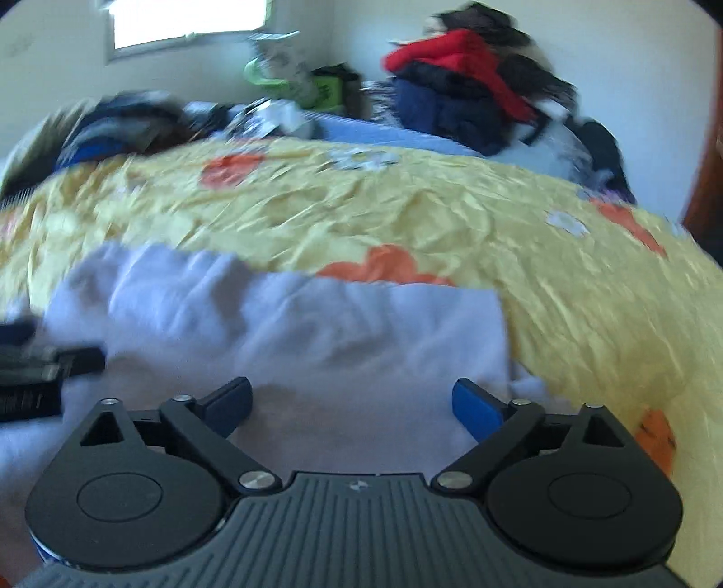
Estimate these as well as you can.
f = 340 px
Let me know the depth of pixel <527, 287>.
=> 23.1 cm
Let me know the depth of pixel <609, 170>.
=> 114.8 cm
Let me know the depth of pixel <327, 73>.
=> 195.0 cm
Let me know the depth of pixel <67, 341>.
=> 14.6 cm
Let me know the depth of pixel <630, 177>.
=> 122.4 cm
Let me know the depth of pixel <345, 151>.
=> 46.8 cm
